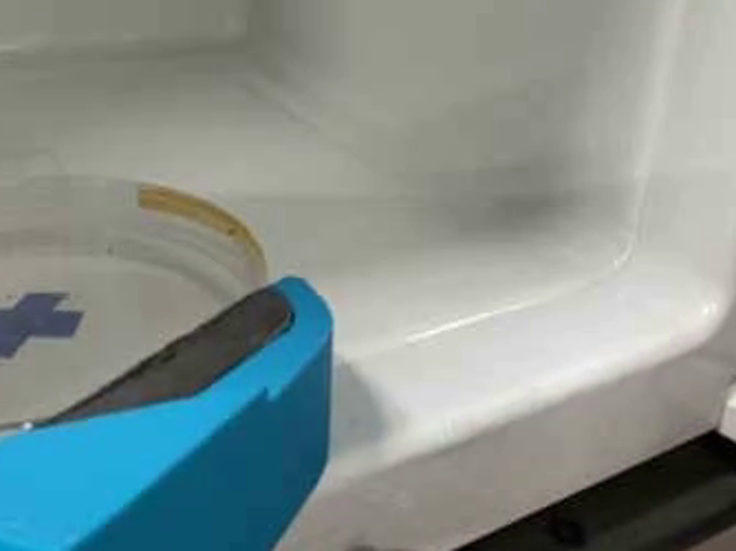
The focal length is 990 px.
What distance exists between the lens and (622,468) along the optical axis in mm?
248

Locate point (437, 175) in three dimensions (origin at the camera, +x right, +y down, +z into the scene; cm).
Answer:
(2.3, -3.3, 32.7)

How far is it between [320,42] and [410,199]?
96 millimetres

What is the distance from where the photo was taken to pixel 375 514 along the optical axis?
0.21 m

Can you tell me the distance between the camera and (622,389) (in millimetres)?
236

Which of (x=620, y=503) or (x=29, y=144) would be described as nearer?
(x=620, y=503)

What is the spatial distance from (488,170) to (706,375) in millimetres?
96

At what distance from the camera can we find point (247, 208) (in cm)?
30.4

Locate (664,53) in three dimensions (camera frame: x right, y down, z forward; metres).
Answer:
(0.077, -0.057, 0.250)

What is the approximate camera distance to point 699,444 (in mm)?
271

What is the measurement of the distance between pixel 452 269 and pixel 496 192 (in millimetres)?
46

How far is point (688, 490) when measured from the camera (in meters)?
0.26

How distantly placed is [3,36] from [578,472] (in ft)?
0.90

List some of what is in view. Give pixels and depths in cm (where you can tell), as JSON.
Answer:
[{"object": "blue cross", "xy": [16, 325]}, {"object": "incubator", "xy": [448, 9], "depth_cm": 31.4}]

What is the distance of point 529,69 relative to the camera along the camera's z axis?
0.952 feet

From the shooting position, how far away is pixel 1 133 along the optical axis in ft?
1.09
